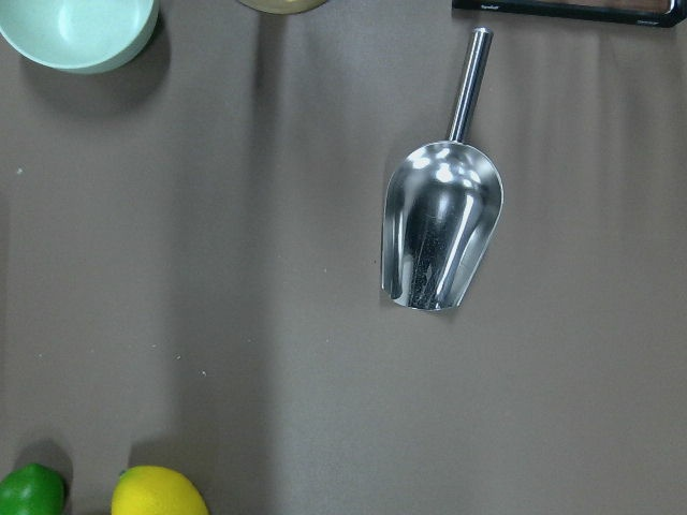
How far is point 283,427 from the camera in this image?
1.472 feet

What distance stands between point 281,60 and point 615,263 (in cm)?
36.1

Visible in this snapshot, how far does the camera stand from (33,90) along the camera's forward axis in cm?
45.0

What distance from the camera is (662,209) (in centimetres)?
46.2

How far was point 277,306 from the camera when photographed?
45.1 centimetres

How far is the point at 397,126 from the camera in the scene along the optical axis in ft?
1.502

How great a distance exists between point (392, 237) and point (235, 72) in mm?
209

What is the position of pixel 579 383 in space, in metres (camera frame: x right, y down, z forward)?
(0.215, 0.118, 0.456)

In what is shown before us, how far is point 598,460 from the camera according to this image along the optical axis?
0.455m

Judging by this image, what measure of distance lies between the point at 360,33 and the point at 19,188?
34.0 centimetres

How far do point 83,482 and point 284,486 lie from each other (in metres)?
0.180

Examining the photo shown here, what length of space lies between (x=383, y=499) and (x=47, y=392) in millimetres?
317

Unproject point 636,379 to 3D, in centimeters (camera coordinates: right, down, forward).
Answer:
(26.9, 11.4, 45.8)

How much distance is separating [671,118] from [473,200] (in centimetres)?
21.6

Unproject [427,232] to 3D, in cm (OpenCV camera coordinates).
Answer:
(7.2, -2.1, 43.4)

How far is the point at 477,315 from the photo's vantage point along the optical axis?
456 mm

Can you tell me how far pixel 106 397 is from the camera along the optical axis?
44.5 cm

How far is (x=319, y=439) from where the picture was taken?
1.473ft
